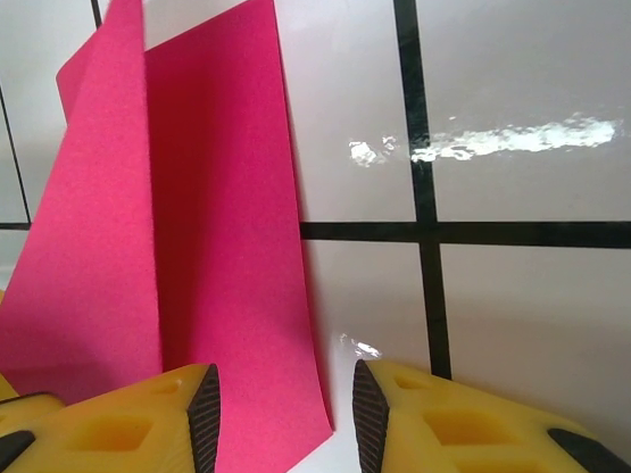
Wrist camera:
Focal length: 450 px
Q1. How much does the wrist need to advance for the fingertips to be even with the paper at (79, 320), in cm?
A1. 2.6

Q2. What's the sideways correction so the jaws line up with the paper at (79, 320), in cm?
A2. 5.5 to the left

